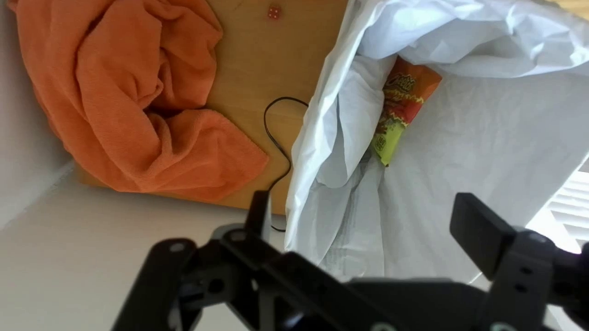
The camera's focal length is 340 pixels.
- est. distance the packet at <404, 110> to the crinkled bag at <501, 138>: 11.2 cm
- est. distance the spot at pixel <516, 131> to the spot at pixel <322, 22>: 29.7 cm
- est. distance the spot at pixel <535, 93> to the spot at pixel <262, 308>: 32.9 cm
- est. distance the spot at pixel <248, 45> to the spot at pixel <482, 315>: 49.7 cm
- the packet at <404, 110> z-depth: 41.1 cm
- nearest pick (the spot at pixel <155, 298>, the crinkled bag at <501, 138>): the spot at pixel <155, 298>
